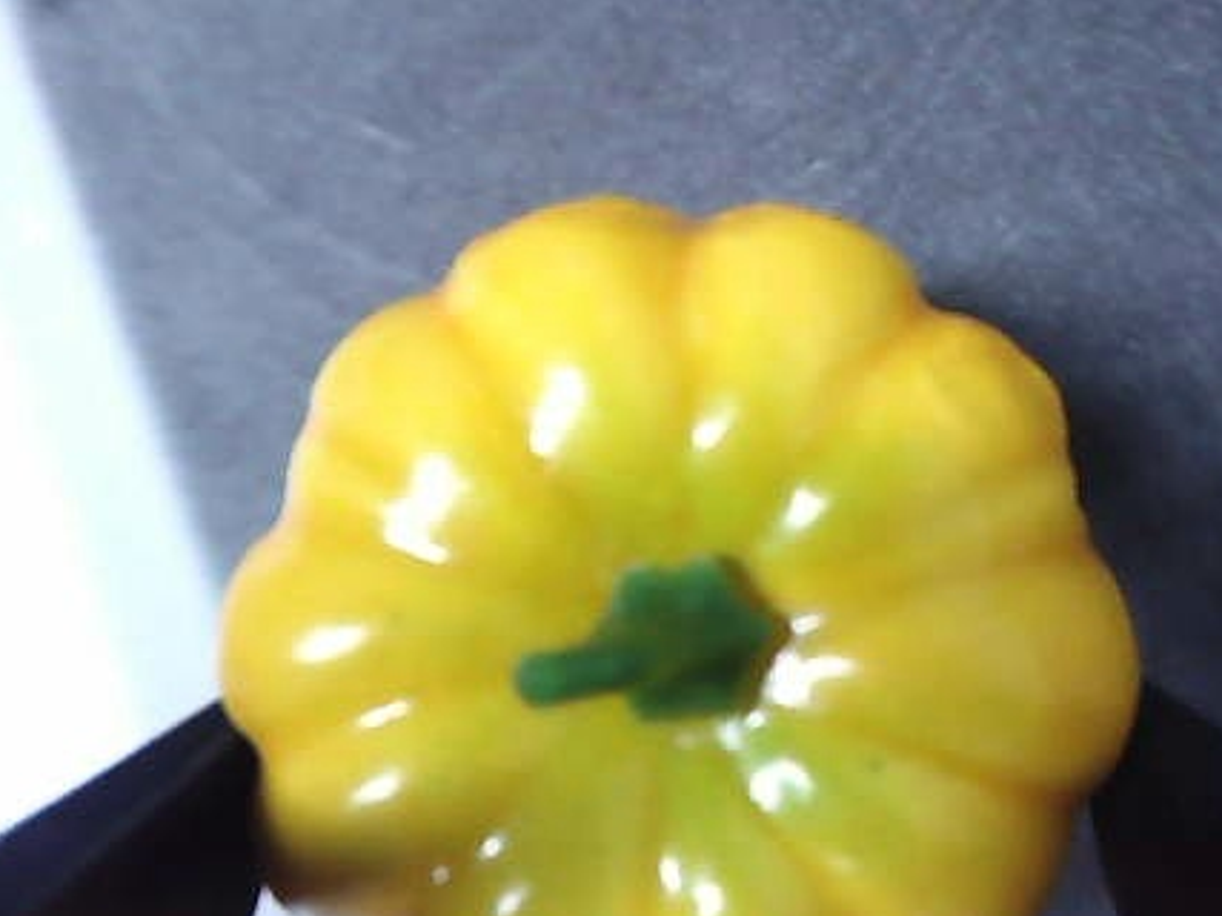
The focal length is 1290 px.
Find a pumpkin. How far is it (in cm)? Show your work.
Location: (676, 634)
Edge pixels: (224, 622), (1138, 669)
Apparent span = √((1138 − 224)² + (669 − 622)²) = 915 px
True span ≈ 7.1 cm
Depth = focal length × true span / apparent span = 1290 × 7.1 / 915 = 10.0 cm
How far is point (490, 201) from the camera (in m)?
0.171
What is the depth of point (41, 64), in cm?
18.0
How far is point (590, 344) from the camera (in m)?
0.099
